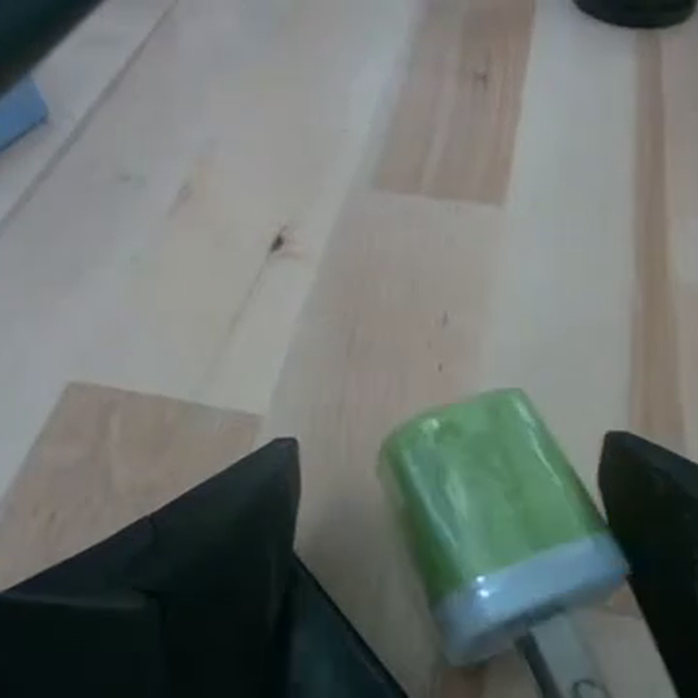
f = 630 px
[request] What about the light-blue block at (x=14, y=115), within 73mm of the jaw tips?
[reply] no
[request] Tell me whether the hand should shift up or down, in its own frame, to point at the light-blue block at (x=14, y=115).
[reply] up
